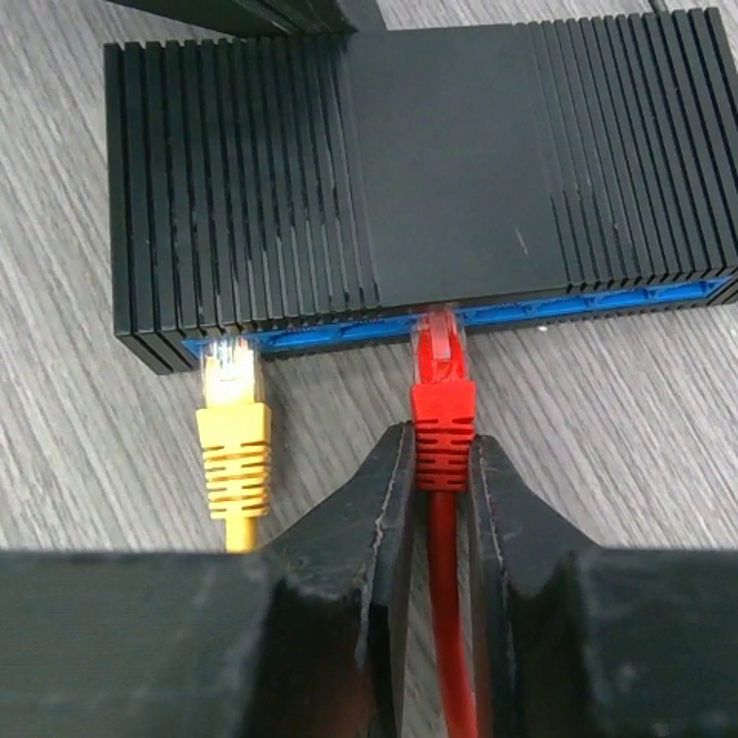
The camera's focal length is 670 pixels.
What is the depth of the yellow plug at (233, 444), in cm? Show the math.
Physical size ≈ 1.3 cm
Edges: (200, 444), (268, 444)
Size in pixels = 268 - 200 = 68 px
Depth = focal length * physical size / size in pixels = 670 * 1.3 / 68 = 12.8 cm
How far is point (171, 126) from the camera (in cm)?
13.2
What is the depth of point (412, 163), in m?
0.136
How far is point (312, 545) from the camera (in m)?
0.083
